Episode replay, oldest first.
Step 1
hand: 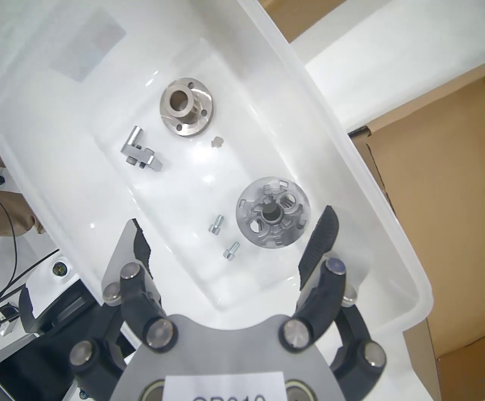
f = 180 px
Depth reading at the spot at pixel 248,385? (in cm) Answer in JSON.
{"estimate_cm": 4.6}

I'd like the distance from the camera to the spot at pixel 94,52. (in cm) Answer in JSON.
{"estimate_cm": 19.8}

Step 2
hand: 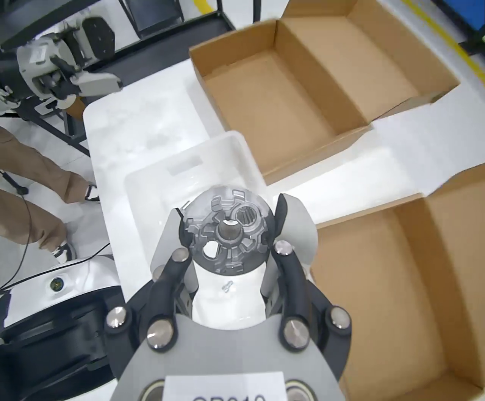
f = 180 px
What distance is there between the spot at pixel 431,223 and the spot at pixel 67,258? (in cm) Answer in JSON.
{"estimate_cm": 136.0}

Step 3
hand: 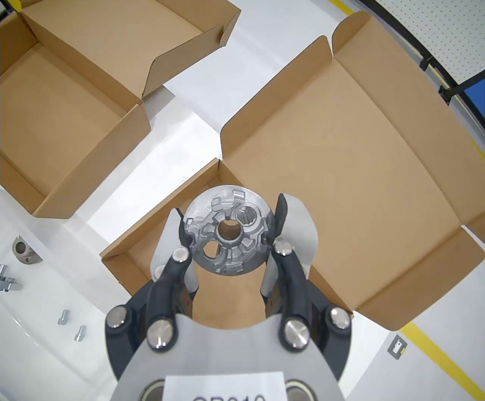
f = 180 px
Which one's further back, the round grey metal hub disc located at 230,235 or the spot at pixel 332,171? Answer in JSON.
{"estimate": "spot at pixel 332,171"}

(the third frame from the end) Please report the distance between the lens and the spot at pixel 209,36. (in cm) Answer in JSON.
{"estimate_cm": 18.0}

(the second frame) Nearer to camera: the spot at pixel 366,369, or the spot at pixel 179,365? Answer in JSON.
{"estimate": "spot at pixel 179,365"}

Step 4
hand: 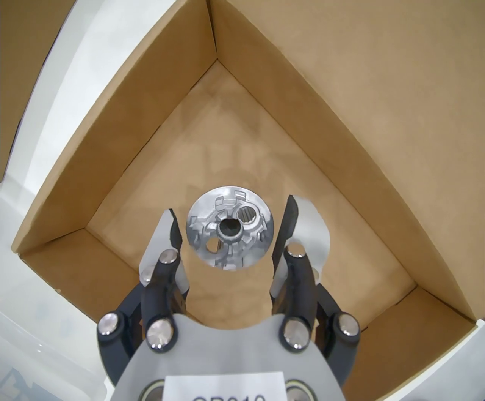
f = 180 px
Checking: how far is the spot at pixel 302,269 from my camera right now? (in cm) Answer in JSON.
{"estimate_cm": 7.8}

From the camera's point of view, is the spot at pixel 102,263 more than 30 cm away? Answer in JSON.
{"estimate": false}

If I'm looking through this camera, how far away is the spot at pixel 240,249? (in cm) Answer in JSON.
{"estimate_cm": 11.5}

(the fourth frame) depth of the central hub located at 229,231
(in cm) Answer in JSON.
{"estimate_cm": 11.3}

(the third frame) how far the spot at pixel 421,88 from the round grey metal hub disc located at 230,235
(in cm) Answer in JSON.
{"estimate_cm": 28.8}

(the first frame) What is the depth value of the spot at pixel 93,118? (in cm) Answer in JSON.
{"estimate_cm": 21.0}

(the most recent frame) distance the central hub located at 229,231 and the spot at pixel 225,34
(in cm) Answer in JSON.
{"estimate_cm": 12.2}

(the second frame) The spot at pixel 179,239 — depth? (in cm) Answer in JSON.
{"estimate_cm": 9.8}

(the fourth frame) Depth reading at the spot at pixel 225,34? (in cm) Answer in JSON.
{"estimate_cm": 10.7}

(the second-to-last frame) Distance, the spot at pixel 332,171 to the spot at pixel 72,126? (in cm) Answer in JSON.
{"estimate_cm": 43.3}

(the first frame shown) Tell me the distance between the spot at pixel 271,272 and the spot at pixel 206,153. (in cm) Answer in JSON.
{"estimate_cm": 15.6}

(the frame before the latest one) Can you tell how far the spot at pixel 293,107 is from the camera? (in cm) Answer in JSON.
{"estimate_cm": 23.1}

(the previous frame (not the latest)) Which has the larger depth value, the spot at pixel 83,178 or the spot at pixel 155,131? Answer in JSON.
{"estimate": "spot at pixel 155,131"}

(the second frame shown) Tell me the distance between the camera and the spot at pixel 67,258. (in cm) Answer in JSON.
{"estimate_cm": 89.6}

